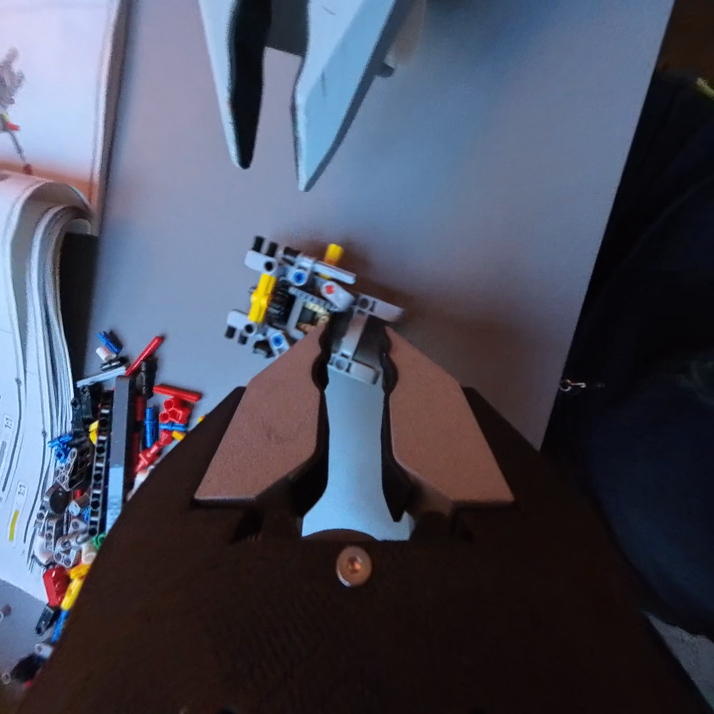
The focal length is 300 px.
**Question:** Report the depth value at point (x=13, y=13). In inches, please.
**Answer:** 7.9

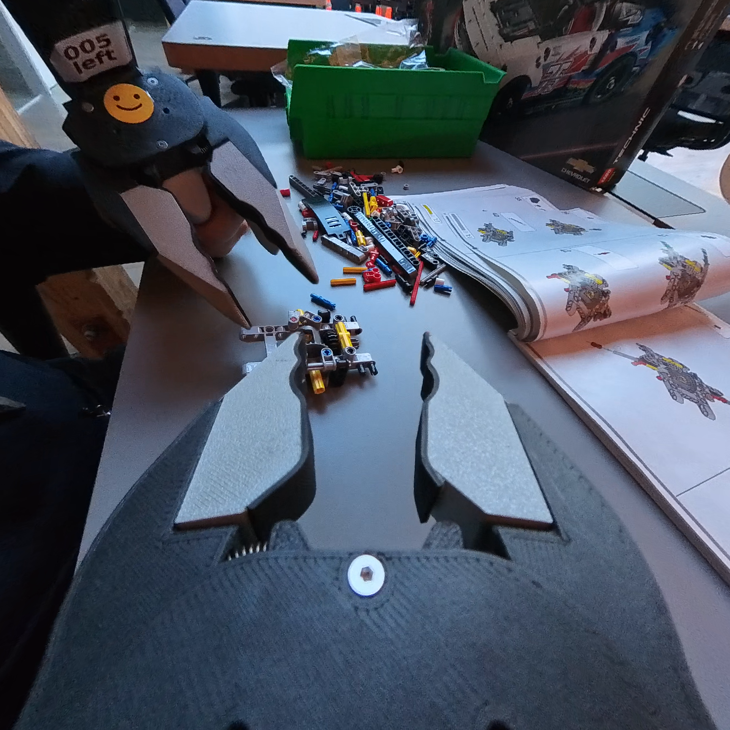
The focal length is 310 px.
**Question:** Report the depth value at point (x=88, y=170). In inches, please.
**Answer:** 6.9

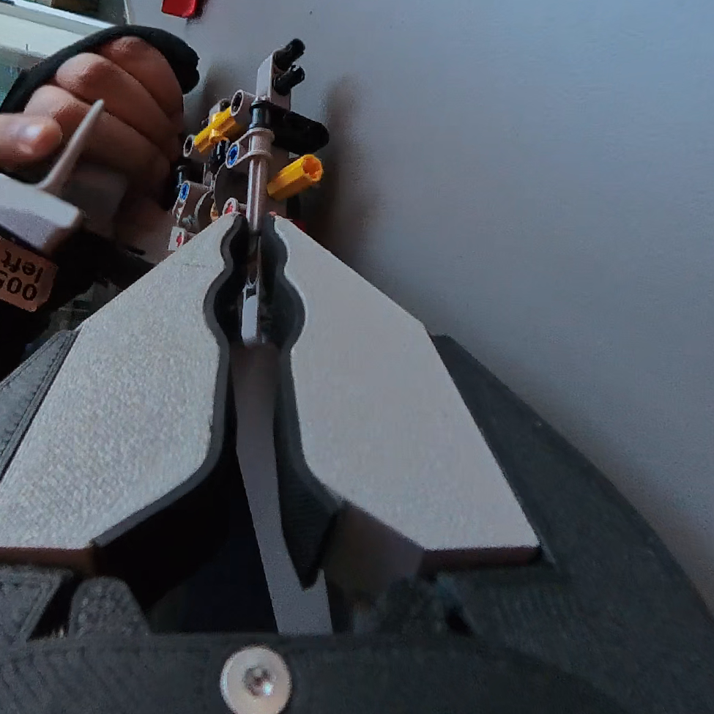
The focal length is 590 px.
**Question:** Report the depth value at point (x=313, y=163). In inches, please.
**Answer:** 5.6

